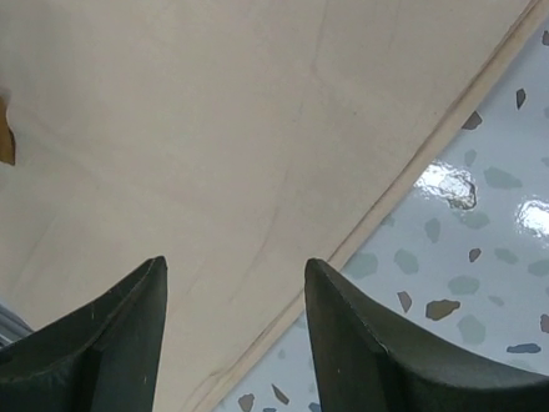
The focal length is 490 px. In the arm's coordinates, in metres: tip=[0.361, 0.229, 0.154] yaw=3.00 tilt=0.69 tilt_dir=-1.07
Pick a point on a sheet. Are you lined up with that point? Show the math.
Sheet: pixel (233, 76)
Going straight down, the gripper lands at: (349, 166)
Offset right in the picture ≈ -0.068 m
Offset up in the picture ≈ 0.045 m
Picture right, in the arm's axes = (cos(yaw), sin(yaw)) = (cos(3.00), sin(3.00)) = (-0.990, 0.141)
Picture up, in the arm's axes = (-sin(yaw), cos(yaw)) = (-0.141, -0.990)
Move = offset right × picture right + offset up × picture up = -0.068 × (-0.990, 0.141) + 0.045 × (-0.141, -0.990) = (0.061, -0.054) m
Goal = tip + move = (0.361, 0.229) + (0.061, -0.054) = (0.422, 0.175) m
Distance to move = √(0.061² + (-0.054)²) = 0.081 m
Lined up (within 0.02 m)? 0.081 ≥ 0.02, so no
